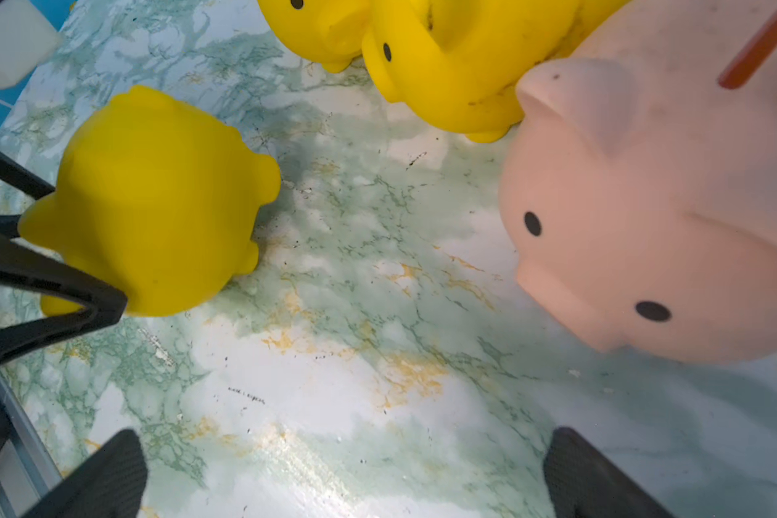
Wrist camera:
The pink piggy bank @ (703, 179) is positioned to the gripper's right.
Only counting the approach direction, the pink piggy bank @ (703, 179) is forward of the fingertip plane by 27 mm.
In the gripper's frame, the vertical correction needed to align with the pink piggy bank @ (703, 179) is 52 mm up.
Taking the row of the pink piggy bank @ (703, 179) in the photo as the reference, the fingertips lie below it.
